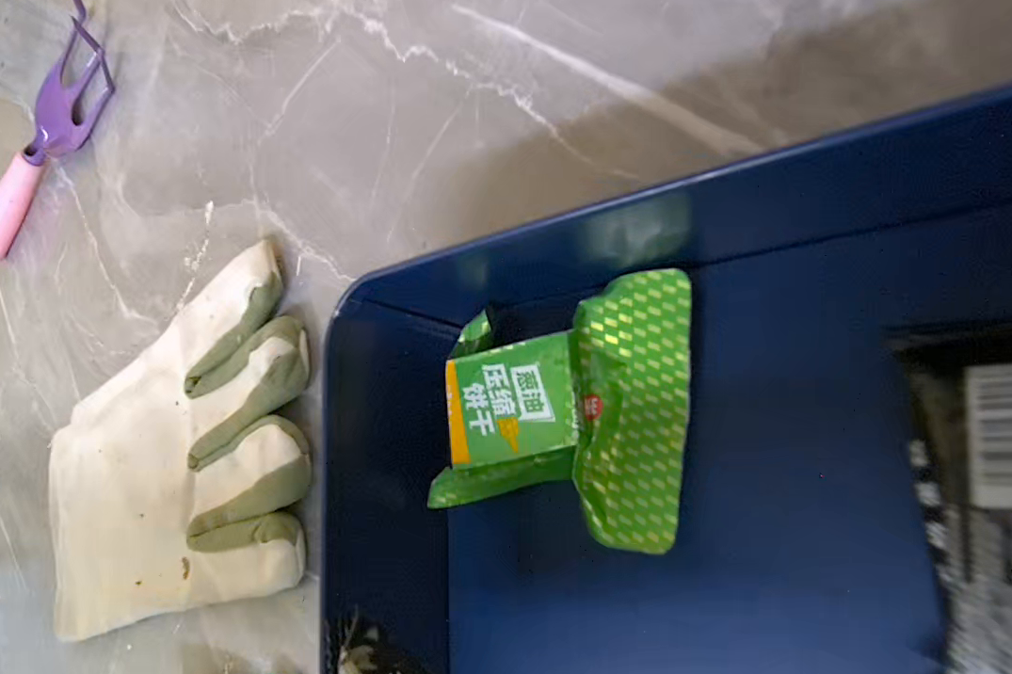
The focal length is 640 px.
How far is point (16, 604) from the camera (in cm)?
46.8
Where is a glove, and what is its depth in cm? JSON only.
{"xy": [179, 467], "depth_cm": 31.6}
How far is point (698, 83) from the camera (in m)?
0.18
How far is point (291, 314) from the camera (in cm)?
28.3
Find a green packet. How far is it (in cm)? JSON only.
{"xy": [612, 369], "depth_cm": 17.5}
